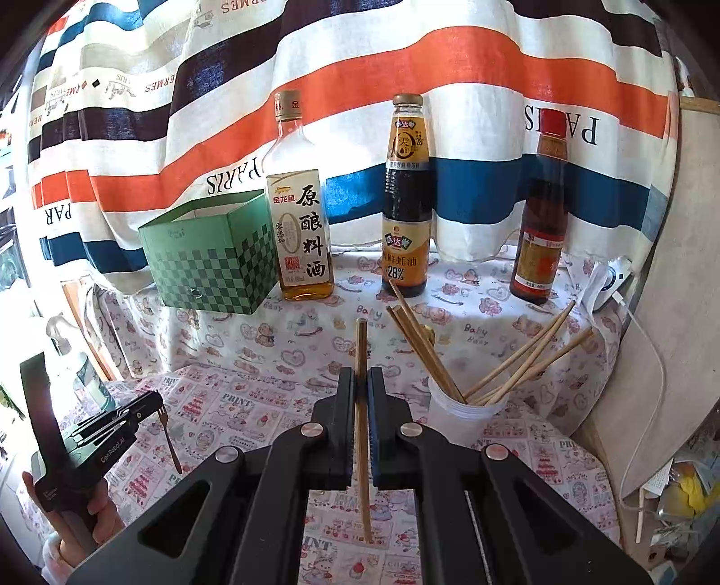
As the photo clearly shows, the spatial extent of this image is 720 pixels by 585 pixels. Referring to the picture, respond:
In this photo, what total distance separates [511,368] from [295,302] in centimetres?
30.6

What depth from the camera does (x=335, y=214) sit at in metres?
0.349

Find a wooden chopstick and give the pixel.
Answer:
[362,450]

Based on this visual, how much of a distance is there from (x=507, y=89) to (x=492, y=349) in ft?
0.987

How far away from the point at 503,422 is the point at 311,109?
484mm

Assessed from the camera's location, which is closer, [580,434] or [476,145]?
[476,145]

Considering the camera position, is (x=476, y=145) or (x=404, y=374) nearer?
(x=476, y=145)

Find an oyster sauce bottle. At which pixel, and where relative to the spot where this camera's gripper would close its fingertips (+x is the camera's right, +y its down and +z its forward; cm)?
(407, 202), offset (5.0, -14.6, 15.4)

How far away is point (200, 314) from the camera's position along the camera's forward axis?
0.366 meters

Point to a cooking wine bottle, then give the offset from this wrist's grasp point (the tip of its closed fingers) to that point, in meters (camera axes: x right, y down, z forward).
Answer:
[303, 234], offset (-0.065, -0.115, 0.174)

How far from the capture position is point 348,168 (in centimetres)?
30.8

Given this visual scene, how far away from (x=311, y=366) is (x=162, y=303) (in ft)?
0.929

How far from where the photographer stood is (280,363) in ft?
1.260

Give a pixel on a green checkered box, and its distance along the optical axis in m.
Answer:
(211,256), 0.287 m

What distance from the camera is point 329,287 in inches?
13.77

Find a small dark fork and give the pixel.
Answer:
(169, 439)

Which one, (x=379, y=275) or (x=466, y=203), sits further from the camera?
(x=379, y=275)

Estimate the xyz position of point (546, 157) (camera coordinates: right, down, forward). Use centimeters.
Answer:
(22.0, -17.2, 23.8)

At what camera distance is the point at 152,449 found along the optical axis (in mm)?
278

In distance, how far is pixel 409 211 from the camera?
288 millimetres

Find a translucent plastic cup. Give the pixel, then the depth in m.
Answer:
(458, 416), 0.257 m

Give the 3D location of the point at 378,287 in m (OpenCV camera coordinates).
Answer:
(0.025, -0.022, 0.370)

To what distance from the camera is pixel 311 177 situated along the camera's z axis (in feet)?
0.884
